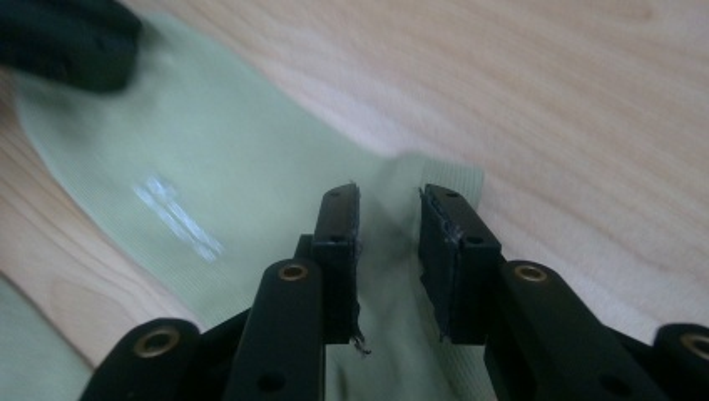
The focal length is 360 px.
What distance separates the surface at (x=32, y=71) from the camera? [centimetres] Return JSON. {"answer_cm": 12.2}
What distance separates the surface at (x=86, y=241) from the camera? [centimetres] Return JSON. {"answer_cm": 12.3}
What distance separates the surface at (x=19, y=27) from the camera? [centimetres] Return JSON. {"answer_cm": 11.0}
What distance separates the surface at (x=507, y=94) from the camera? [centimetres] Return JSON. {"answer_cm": 13.7}
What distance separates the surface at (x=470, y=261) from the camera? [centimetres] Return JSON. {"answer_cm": 7.0}
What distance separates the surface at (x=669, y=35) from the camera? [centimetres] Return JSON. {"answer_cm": 14.3}
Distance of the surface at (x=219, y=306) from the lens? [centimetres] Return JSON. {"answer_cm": 9.6}
